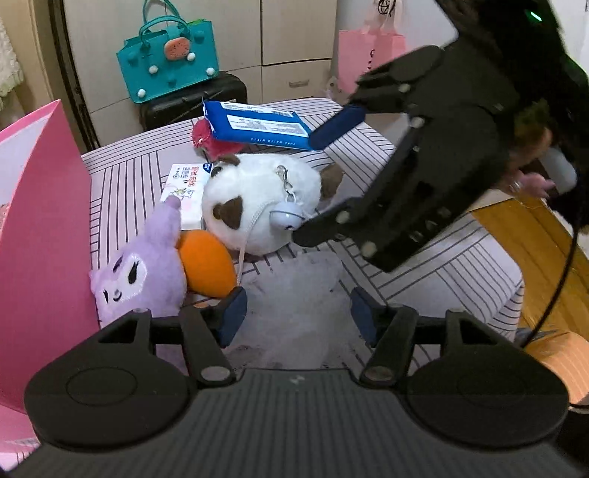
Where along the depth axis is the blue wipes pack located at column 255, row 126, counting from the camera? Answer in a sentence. The camera is separated from the blue wipes pack located at column 255, row 126 by 26.9 centimetres.
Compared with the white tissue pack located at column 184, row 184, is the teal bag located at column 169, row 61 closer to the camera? no
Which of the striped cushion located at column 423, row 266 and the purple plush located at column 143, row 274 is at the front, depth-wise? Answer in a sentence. In the depth comparison of the striped cushion located at column 423, row 266 and the purple plush located at column 143, row 274, the closer one is the purple plush.
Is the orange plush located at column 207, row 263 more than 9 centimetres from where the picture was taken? yes
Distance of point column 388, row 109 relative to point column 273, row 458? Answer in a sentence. A string stretched from point column 273, row 458 to point column 388, row 109 would measure 19.5 centimetres.
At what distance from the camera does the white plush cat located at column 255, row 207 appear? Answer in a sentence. Seen from the camera, the white plush cat located at column 255, row 207 lies at a depth of 16.5 centimetres.
